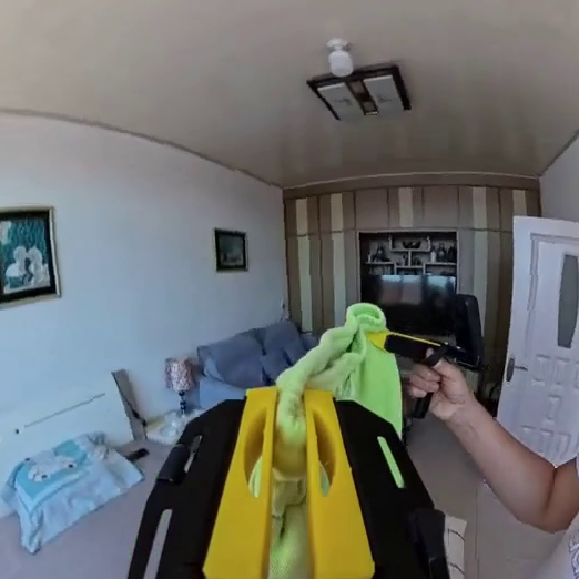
Camera-to-point at (227, 385) range? Report lengths in metres. Reply in plain English.
Answer: Approximately 2.535 metres.
How far into the scene is the point at (185, 560), counting from the camera? Report lengths in metres. Reply in plain English.
Answer: Looks like 0.047 metres.
I'm wondering how far the point at (397, 548) is from the point at (227, 385). Report lengths in metres. Reply in plain English.
Answer: The distance is about 2.654 metres.
Please verify whether the lens is less than 0.03 metres from the point at (397, 548). Reply YES or NO.
Answer: NO
How far away from the viewer does the point at (342, 531) sit? Report lengths in metres. Reply in plain English.
Answer: The depth is 0.056 metres.
How far back from the lens is the point at (255, 547)? Report lengths in metres. Reply in plain English.
Answer: Estimated at 0.052 metres.
Tell me the distance between the camera and the point at (328, 570). Report lengths in metres. Reply in plain English.
Answer: Roughly 0.047 metres.
What distance is the point at (342, 532) from the camera at? Report lengths in metres. Reply in plain English.
Answer: The point at (342, 532) sits about 0.056 metres away.
